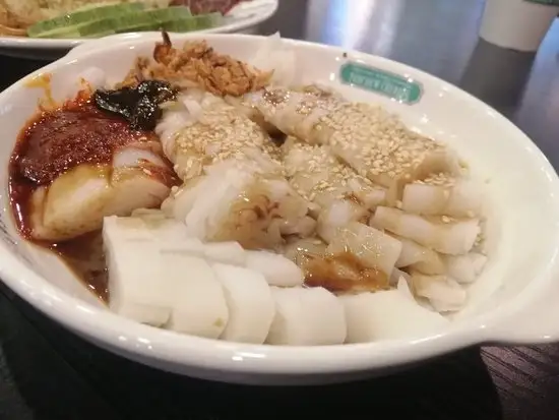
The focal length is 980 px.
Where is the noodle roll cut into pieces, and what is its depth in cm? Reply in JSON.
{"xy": [357, 136], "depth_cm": 36.0}
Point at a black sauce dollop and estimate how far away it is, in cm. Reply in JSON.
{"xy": [136, 103], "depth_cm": 37.0}
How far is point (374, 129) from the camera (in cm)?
36.5
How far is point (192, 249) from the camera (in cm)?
30.2
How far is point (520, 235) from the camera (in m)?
0.336
